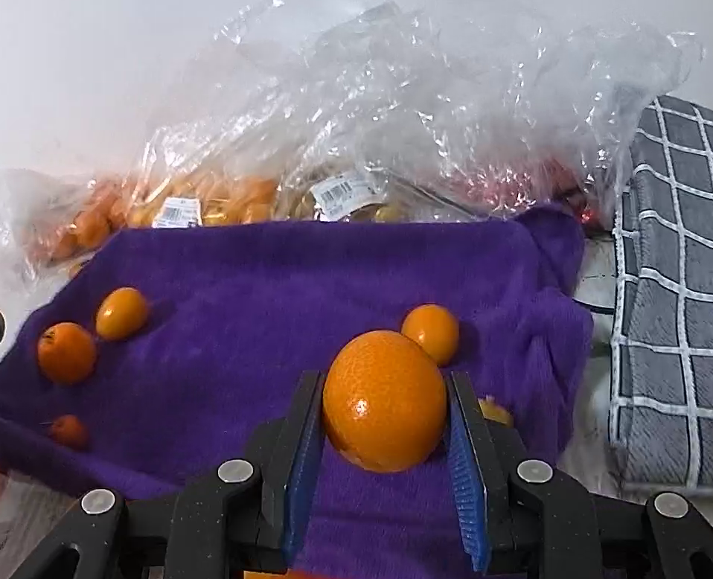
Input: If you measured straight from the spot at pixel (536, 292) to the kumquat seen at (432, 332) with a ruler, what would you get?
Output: 5.7 cm
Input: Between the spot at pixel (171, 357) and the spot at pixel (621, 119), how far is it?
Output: 32.4 cm
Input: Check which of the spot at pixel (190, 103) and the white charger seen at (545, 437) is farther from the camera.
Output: No white charger in view, so I can't say.
